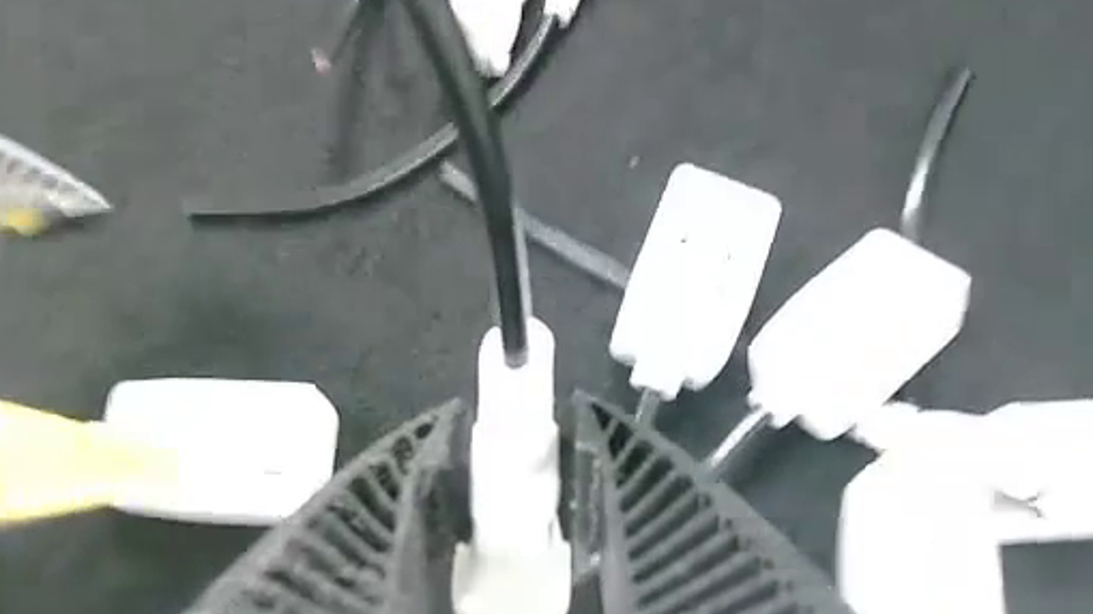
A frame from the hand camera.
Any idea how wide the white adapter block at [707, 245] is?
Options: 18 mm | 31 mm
31 mm
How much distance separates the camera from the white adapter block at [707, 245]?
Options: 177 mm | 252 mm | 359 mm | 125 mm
252 mm
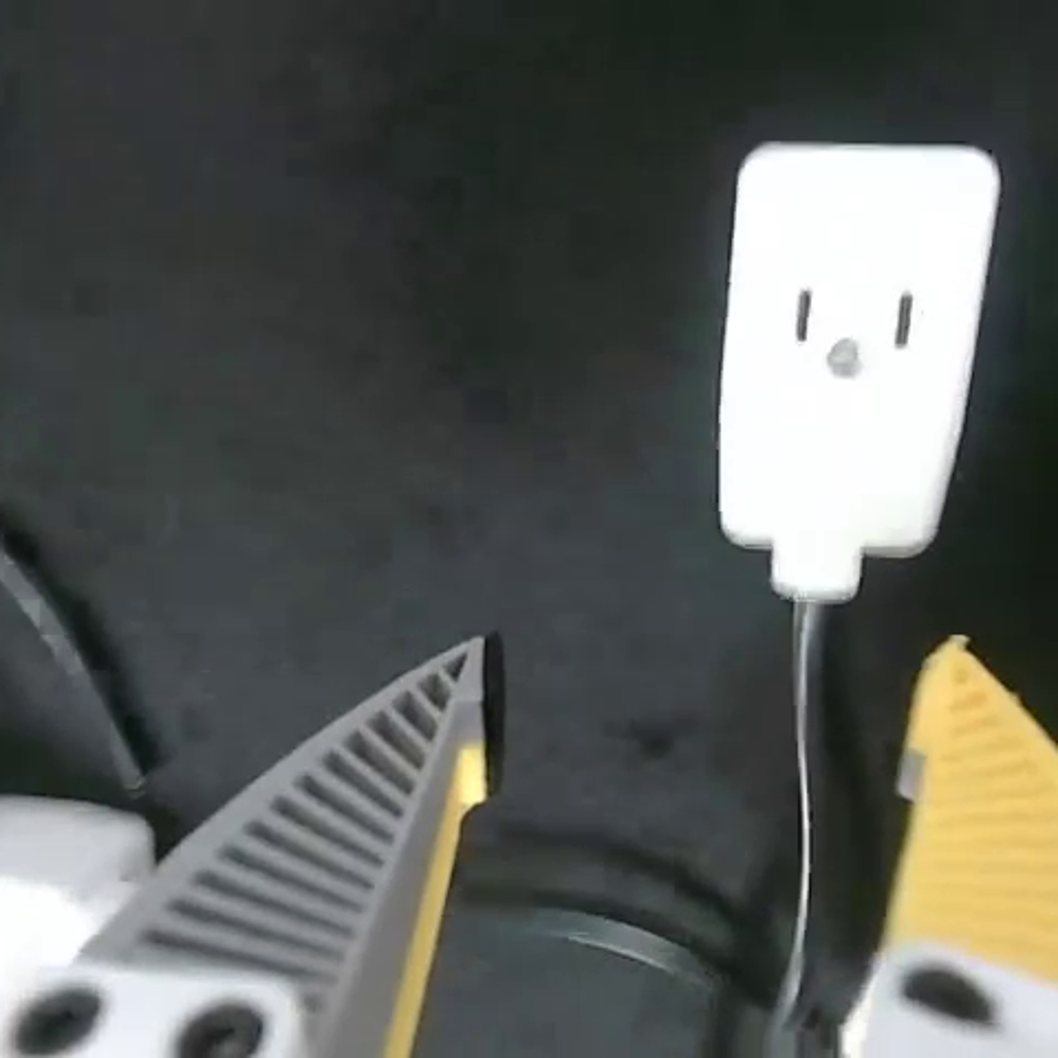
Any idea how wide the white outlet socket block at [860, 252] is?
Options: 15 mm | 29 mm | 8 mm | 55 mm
29 mm
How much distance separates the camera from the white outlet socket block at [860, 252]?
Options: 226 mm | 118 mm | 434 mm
118 mm
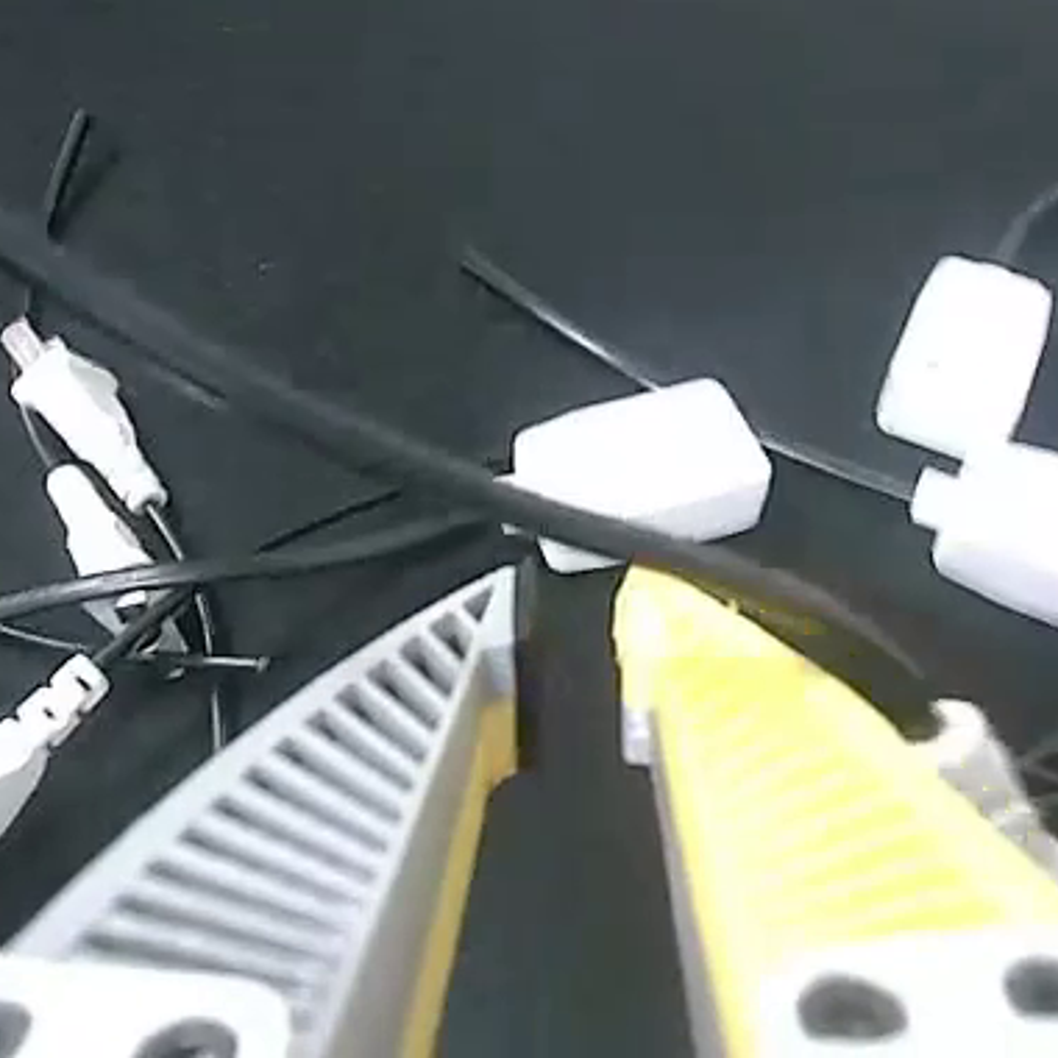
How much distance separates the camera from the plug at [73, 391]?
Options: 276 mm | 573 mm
276 mm
